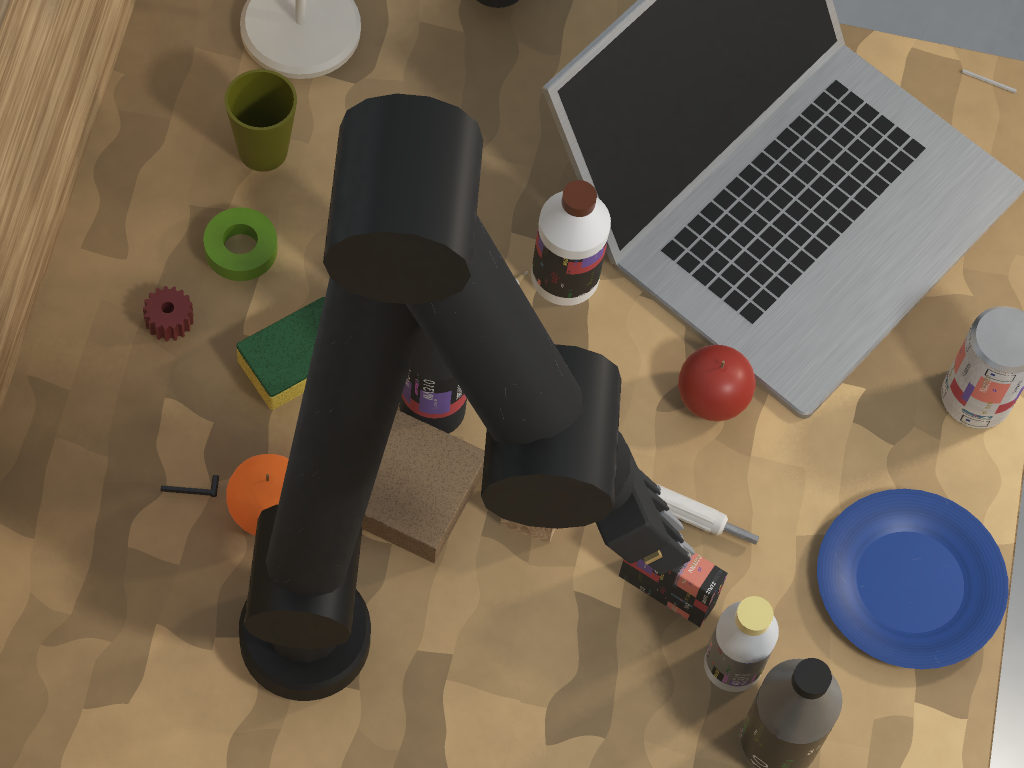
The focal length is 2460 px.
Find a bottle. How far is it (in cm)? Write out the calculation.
Position in the image: (570, 245)
Edge pixels: (537, 235), (605, 249)
Size in pixels = sqrt((605 - 537)**2 + (249 - 235)**2) = 69 px
Real size ~ 6.2 cm
Distance from the camera = focal length * real size / size in pixels = 2460 * 6.2 / 69 = 221.0 cm
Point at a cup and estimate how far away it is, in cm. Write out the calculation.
Position in the image: (261, 117)
Edge pixels: (261, 69), (261, 170)
Size in pixels = 170 - 69 = 101 px
Real size ~ 9.7 cm
Distance from the camera = focal length * real size / size in pixels = 2460 * 9.7 / 101 = 236.3 cm
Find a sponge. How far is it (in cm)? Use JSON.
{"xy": [281, 355], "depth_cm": 218.8}
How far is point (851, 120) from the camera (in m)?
2.363
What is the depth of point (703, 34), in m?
2.255
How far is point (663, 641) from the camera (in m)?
2.128
